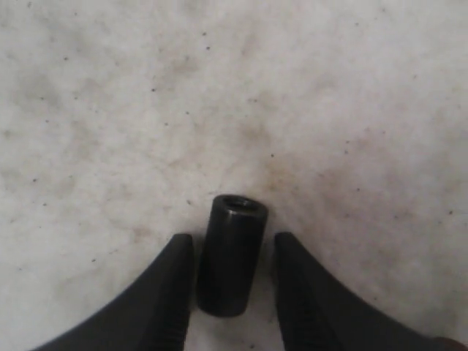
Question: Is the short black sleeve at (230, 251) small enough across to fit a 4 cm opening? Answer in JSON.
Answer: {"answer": true}

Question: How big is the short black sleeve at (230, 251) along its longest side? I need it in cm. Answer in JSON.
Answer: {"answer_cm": 3.7}

